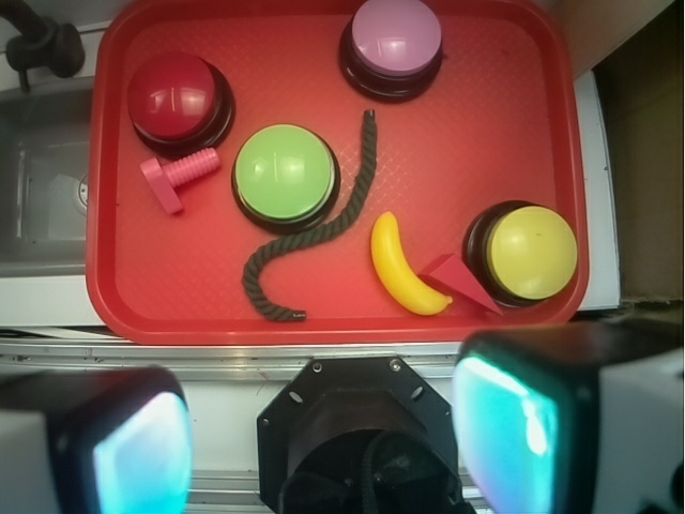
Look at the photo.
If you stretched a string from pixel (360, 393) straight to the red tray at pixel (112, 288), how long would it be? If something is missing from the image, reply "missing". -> 21.7 centimetres
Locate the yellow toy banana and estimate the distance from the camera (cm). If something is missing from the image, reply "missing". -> (406, 267), 26.9 centimetres
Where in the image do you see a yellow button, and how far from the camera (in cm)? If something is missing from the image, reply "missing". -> (531, 254), 25.1 centimetres
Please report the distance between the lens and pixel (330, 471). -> 20.3 centimetres
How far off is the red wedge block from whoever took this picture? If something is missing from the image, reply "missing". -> 26.7 centimetres
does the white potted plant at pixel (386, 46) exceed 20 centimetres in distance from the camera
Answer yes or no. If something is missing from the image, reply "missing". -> missing
